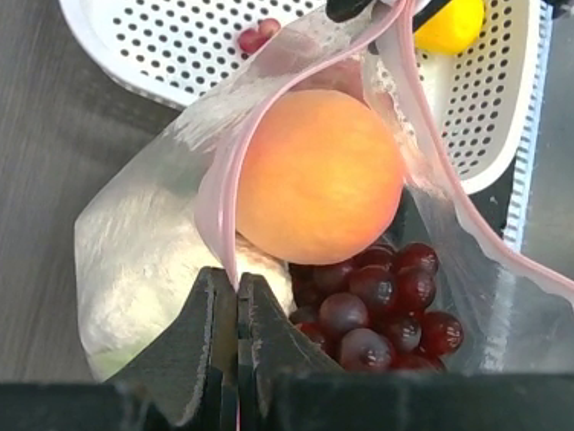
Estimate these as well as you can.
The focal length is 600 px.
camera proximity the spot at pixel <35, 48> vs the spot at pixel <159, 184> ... The spot at pixel <159, 184>.
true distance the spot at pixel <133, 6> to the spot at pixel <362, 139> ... 28.1 cm.
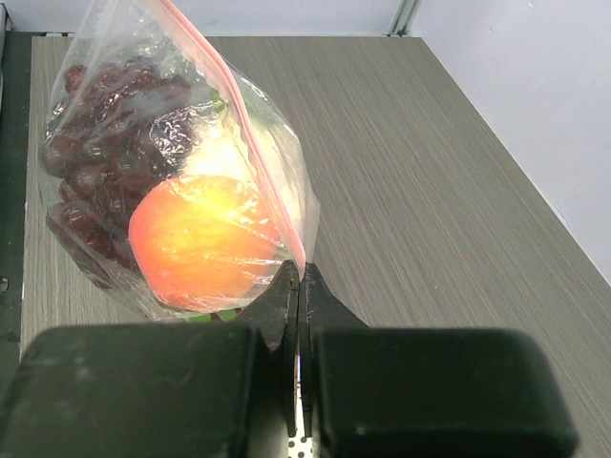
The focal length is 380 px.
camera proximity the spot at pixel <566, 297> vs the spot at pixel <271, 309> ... The spot at pixel <271, 309>.
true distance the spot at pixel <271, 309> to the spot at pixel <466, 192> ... 53.1 cm.
